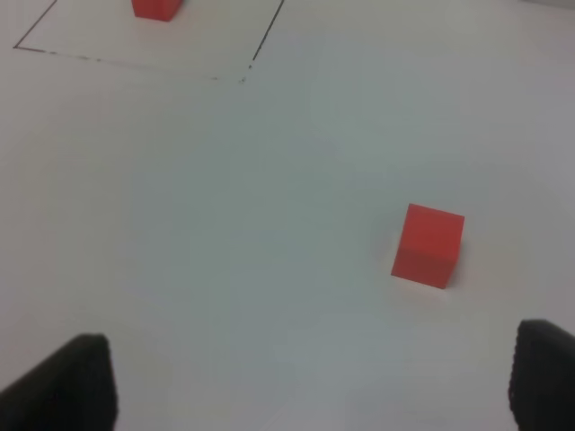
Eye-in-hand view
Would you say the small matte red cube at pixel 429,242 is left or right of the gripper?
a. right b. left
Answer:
a
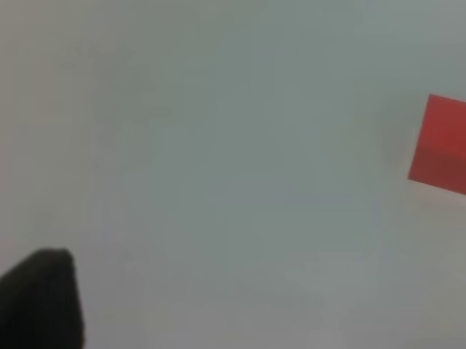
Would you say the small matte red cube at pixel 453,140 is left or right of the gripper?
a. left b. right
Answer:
b
